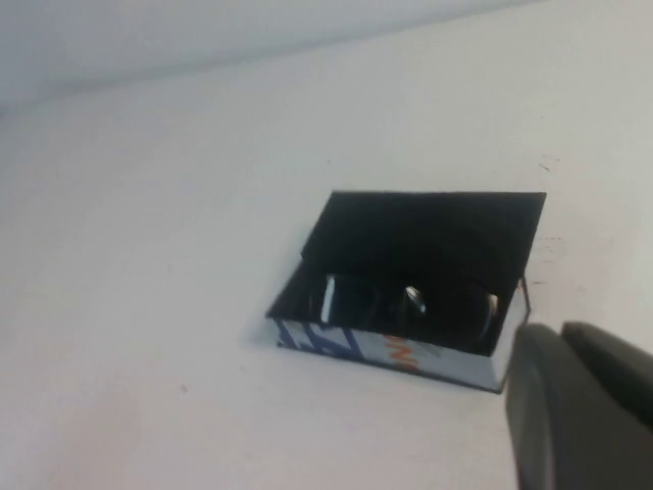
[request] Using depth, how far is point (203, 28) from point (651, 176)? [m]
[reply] Looks like 0.647 m.
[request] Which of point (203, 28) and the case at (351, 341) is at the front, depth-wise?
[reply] Going with the case at (351, 341).
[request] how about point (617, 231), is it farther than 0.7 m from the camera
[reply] No
